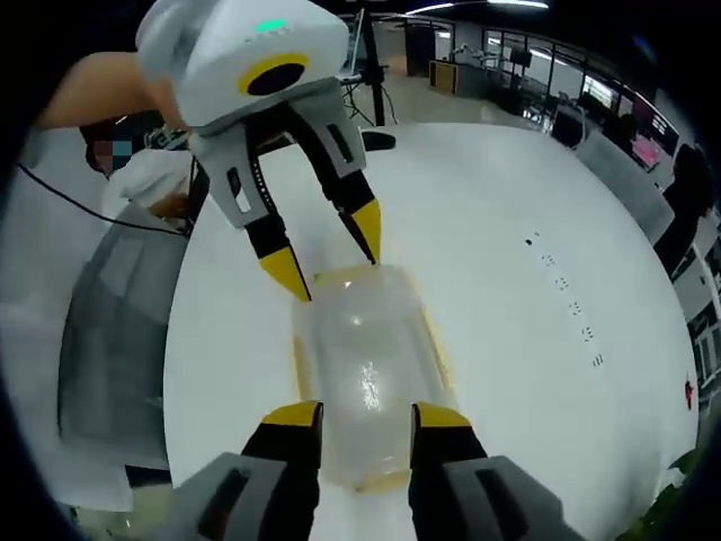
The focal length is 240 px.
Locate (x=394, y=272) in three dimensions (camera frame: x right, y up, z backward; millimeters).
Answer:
(41, 20, -296)

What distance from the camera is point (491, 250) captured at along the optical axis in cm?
29.9

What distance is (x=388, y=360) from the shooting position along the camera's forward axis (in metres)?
0.239

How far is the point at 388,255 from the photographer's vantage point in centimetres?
31.0

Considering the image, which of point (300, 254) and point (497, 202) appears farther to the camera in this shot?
point (497, 202)

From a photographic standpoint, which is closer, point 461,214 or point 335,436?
point 335,436

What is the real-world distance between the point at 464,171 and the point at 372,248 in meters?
0.376

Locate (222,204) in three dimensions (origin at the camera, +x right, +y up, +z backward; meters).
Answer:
(-0.079, 0.047, -0.111)

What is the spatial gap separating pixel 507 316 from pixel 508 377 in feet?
0.246

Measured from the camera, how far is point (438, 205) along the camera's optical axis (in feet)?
1.166

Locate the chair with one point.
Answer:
[113,327]

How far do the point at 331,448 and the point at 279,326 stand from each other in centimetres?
15.2

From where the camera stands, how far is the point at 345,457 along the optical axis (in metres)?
0.189

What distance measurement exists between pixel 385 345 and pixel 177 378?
11.50 inches

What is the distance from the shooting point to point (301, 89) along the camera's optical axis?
0.091m

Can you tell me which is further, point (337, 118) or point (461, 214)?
point (461, 214)

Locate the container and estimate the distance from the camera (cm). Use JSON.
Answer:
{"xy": [366, 378], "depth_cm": 23.1}

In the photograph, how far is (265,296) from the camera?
0.971 ft

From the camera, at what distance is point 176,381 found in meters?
0.238
